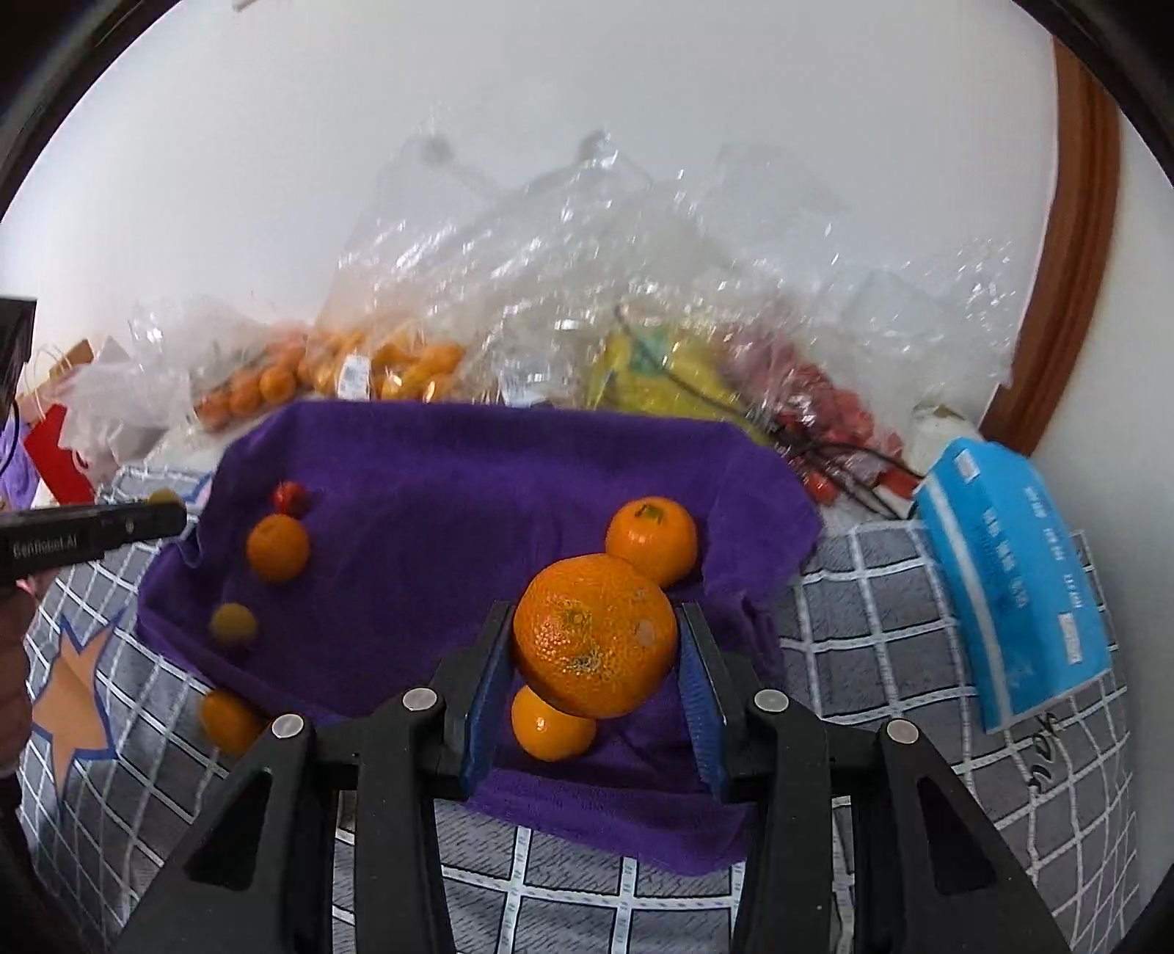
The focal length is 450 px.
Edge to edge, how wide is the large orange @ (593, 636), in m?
Looks like 0.040 m.
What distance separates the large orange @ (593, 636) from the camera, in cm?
The depth is 9.8 cm.
